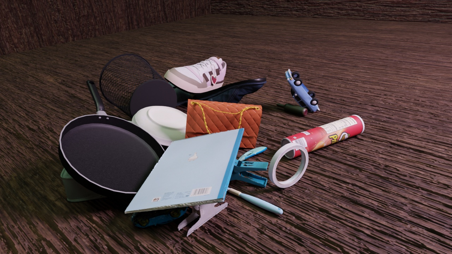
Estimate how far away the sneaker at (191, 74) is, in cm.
108.7
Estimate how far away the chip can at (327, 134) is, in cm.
77.6
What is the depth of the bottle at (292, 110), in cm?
97.2
